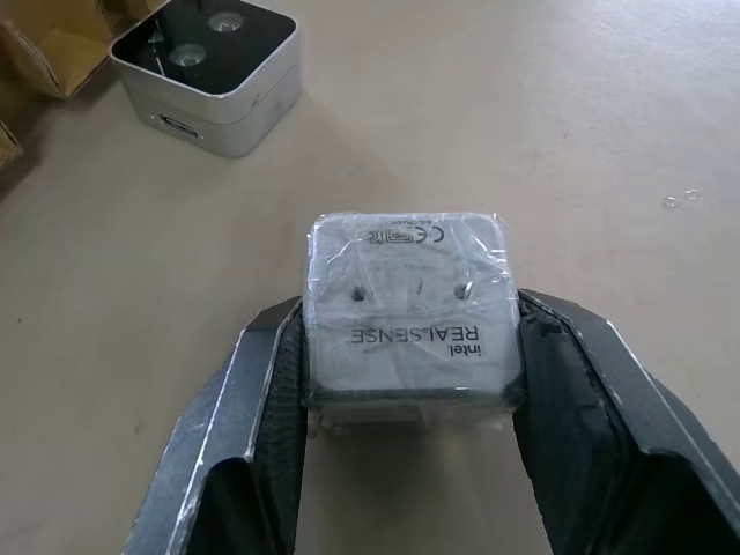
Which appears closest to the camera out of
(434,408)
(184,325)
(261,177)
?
(434,408)

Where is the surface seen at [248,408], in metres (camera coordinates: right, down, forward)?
(-0.016, 0.018, 0.063)

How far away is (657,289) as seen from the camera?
0.124 meters

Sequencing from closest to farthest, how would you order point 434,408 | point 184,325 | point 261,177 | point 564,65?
point 434,408
point 184,325
point 261,177
point 564,65

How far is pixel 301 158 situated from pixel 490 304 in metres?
0.084

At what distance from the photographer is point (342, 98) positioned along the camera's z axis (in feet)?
0.525

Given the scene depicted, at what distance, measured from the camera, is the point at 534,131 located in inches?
6.12

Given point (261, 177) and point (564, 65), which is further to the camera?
point (564, 65)

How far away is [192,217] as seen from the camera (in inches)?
5.17

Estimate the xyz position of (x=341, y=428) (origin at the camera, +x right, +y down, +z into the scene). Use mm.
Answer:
(-4, 31, 93)

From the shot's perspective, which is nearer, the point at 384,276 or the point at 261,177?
the point at 384,276

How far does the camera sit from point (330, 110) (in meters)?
0.157

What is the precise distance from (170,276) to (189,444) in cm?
6.9

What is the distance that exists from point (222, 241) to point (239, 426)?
0.249 feet

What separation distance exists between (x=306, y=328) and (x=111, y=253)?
0.070m

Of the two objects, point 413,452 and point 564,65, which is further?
point 564,65

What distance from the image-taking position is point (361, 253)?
0.315 feet

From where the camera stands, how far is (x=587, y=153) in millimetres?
151

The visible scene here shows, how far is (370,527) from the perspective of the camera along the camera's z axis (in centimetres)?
8.6

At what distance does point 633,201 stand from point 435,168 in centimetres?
6.3

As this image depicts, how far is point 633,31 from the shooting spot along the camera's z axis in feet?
0.615

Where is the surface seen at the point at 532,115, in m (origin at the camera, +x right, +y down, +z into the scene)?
(0.060, -0.058, 0.160)

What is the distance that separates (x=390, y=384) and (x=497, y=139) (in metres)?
0.104
